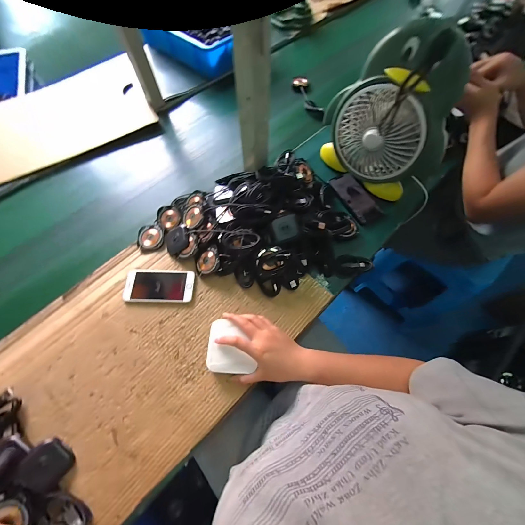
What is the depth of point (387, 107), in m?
0.460
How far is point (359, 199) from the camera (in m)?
0.584
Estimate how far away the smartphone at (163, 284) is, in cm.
49.0
